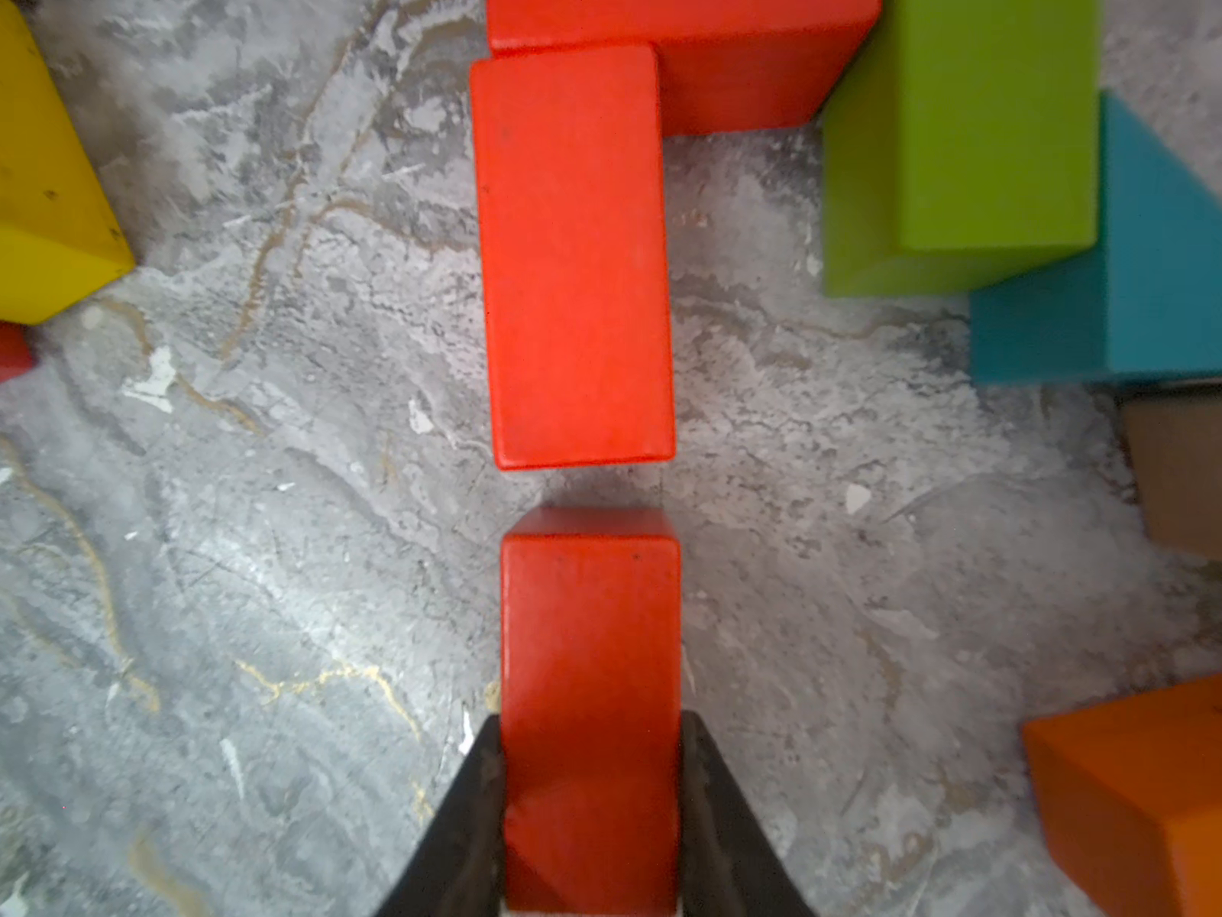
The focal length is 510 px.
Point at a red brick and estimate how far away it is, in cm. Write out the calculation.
Position in the image: (589, 619)
Endpoints: (501, 712), (681, 712)
Size in the image = 681 − 501 = 180 px
Actual size ≈ 2.8 cm
Depth = focal length × actual size ÷ size in the image = 510 × 2.8 ÷ 180 = 7.9 cm
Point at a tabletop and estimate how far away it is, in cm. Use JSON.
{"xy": [209, 556], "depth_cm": 11.5}
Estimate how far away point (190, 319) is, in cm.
11.3
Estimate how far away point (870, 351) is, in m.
0.107
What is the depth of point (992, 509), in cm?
10.7
